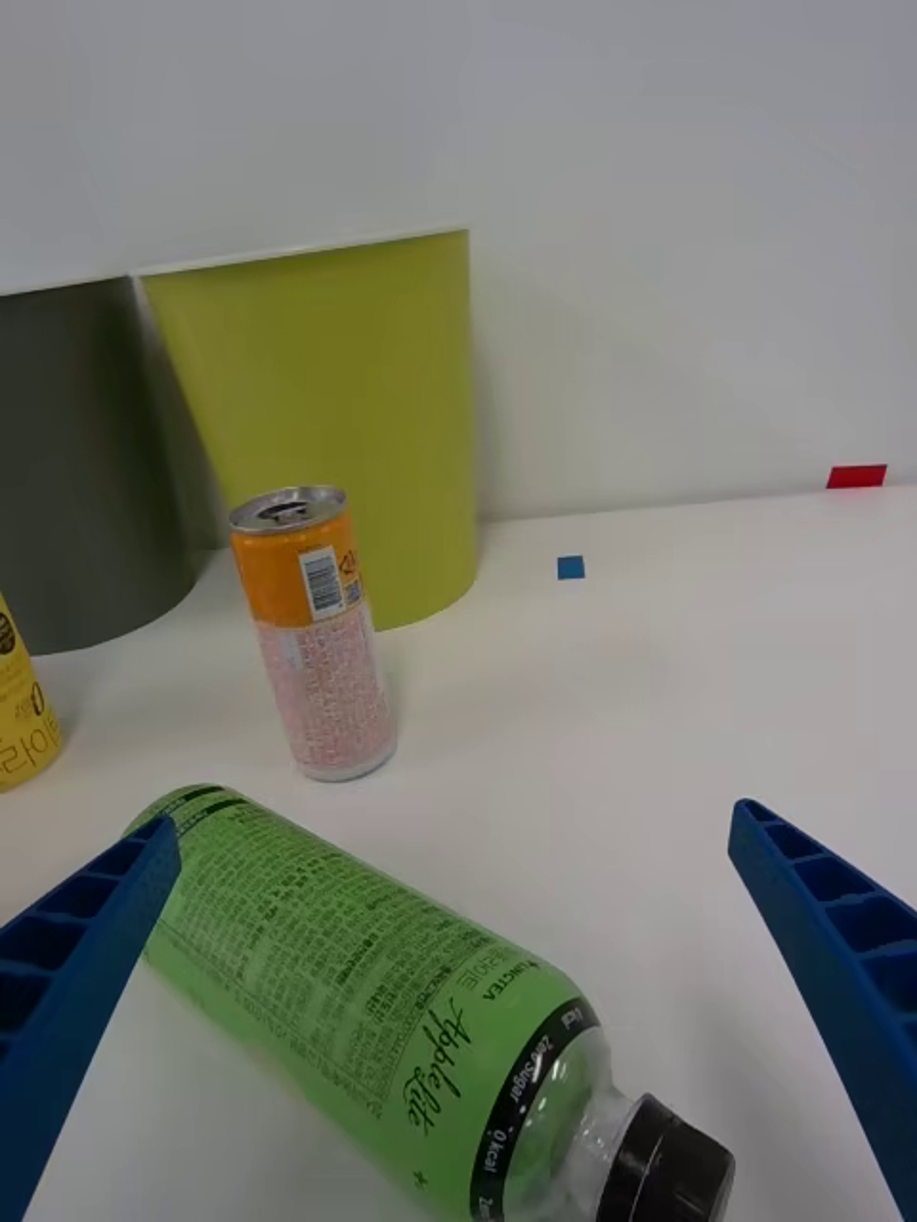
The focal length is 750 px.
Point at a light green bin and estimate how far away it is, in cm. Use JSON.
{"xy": [337, 411], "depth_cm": 41.5}
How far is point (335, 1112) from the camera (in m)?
0.192
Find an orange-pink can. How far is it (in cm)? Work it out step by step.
Location: (321, 634)
Edge pixels: (281, 488), (345, 779)
Size in pixels = sqrt((345 - 281)**2 + (779 - 488)**2) = 298 px
True size ~ 14.0 cm
Distance from the camera = focal length * true size / size in pixels = 750 * 14.0 / 298 = 35.2 cm
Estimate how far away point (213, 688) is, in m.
0.451
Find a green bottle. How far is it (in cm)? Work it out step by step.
Location: (402, 1005)
Edge pixels: (336, 1123), (500, 938)
Size in pixels = sqrt((500 - 336)**2 + (1123 - 938)**2) = 247 px
True size ~ 6.1 cm
Distance from the camera = focal length * true size / size in pixels = 750 * 6.1 / 247 = 18.5 cm
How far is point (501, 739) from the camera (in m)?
0.376
